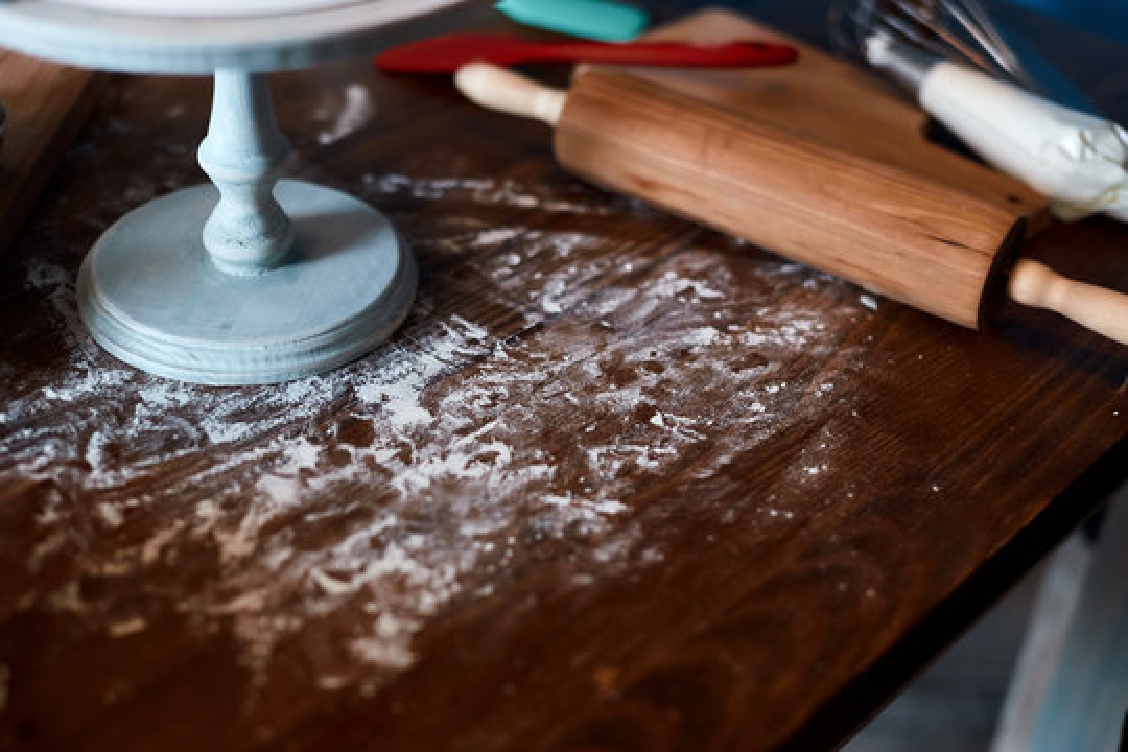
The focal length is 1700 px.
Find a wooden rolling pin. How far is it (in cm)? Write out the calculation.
Position in the image: (794, 195)
Opposite edges: (456, 76), (1126, 320)
Span in pixels = sqrt((1126 - 456)^2 + (320 - 76)^2) = 713 px
True span: about 39.5 cm
Depth = focal length * true span / span in pixels = 1700 * 39.5 / 713 = 94.2 cm
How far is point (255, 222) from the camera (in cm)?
87.7
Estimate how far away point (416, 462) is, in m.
0.829
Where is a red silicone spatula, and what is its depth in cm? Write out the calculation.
Position in the image: (573, 51)
Opposite edges: (377, 59), (794, 51)
Span in pixels = sqrt((794 - 377)^2 + (59 - 51)^2) = 417 px
True span: about 28.0 cm
Depth = focal length * true span / span in pixels = 1700 * 28.0 / 417 = 114.1 cm
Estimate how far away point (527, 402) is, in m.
0.867
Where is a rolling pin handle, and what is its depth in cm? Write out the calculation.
Position in the image: (510, 92)
Opposite edges: (456, 74), (562, 109)
Span in pixels = sqrt((562 - 456)^2 + (109 - 74)^2) = 112 px
True span: about 6.9 cm
Depth = focal length * true span / span in pixels = 1700 * 6.9 / 112 = 104.7 cm
